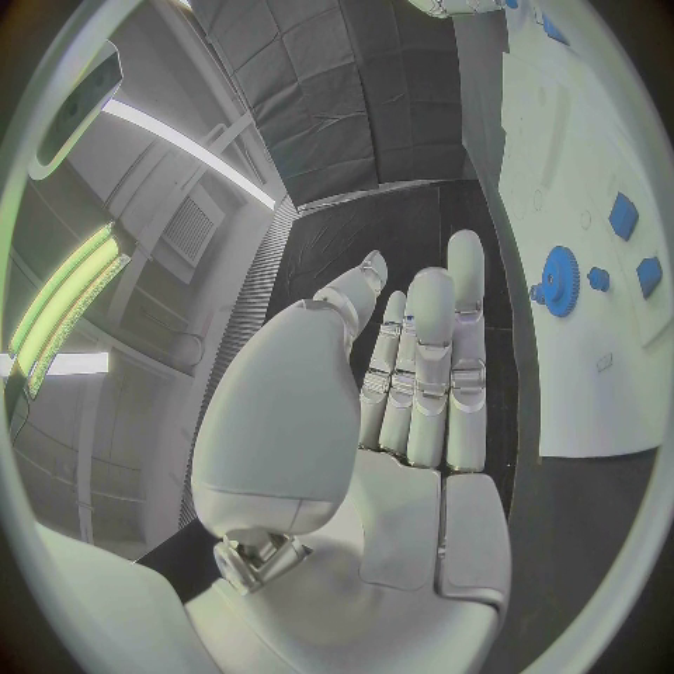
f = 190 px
In this photo, of pixel 275,273 and pixel 414,226, the one closer to the camera is pixel 414,226.
Comparing how far pixel 247,271 and pixel 421,166 are from the camera, the farther is pixel 247,271.
Pixel 218,332 has a depth from the camera of 1.3 m.
Between pixel 221,358 and pixel 214,205, the one closer to the camera is pixel 221,358.
The segment joining pixel 218,332 and pixel 221,358 has a length of 0.2 m.
The distance of pixel 421,166 from pixel 414,226 is about 0.4 m.
